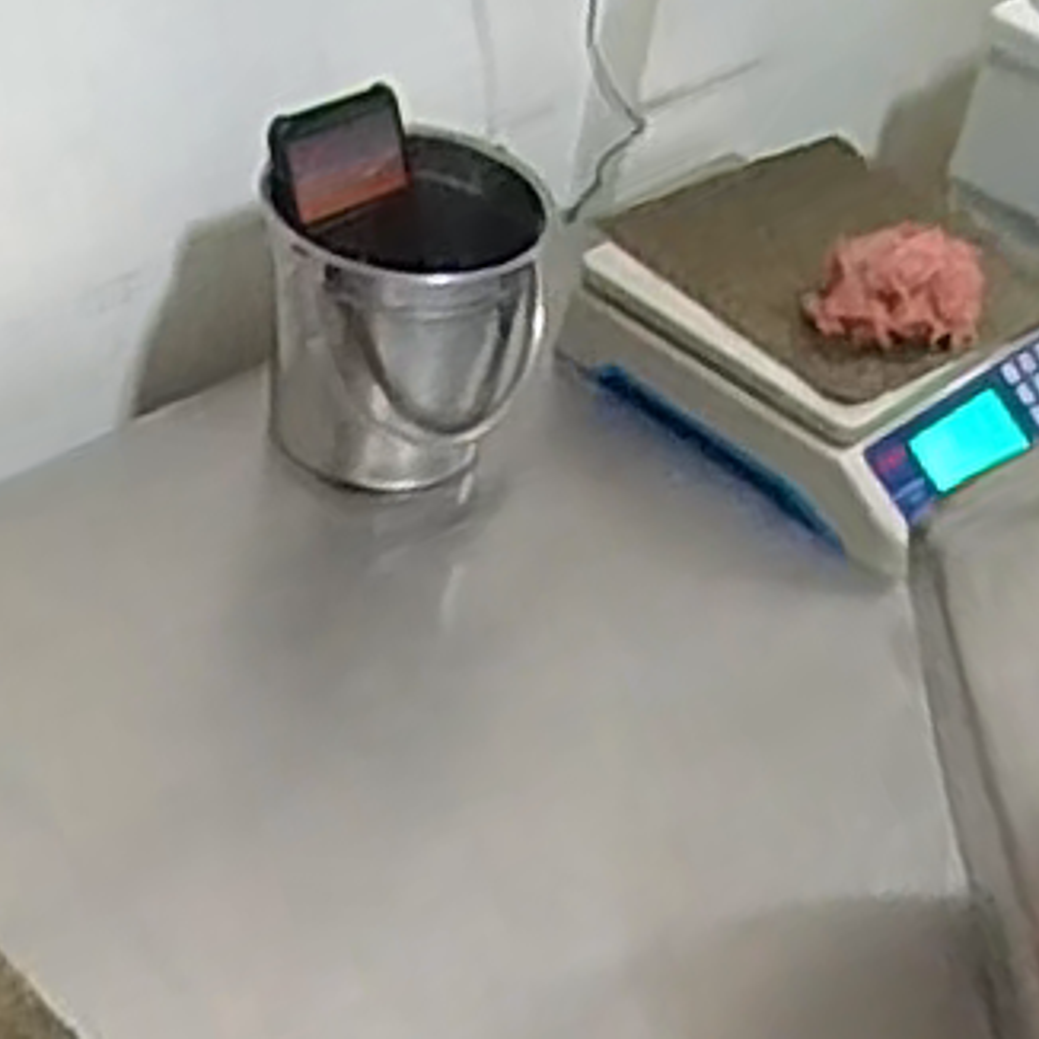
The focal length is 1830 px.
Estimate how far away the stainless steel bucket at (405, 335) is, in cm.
89.4
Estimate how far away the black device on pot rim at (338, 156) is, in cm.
86.9
